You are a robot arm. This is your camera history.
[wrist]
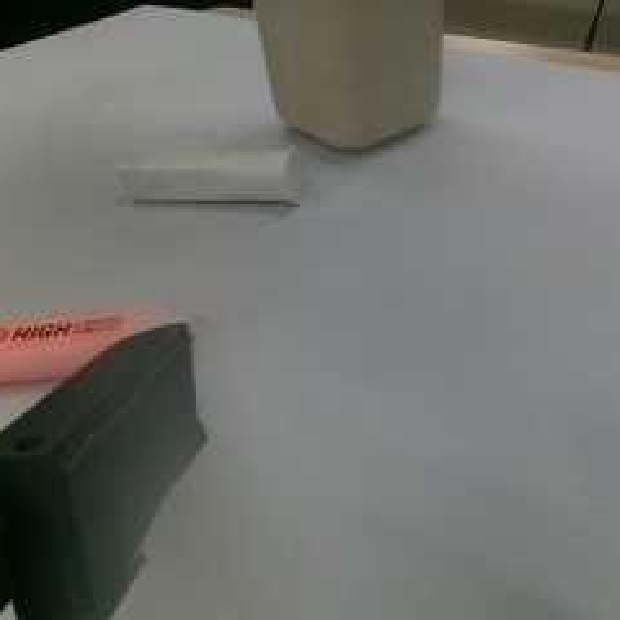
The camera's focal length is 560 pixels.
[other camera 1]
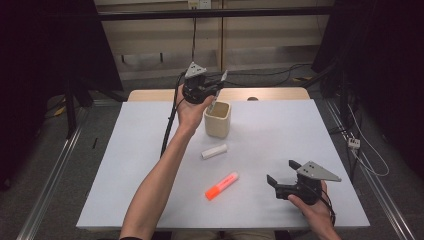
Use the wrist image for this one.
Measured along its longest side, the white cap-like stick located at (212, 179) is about 4 in.
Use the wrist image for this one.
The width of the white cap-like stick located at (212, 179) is 1 in.
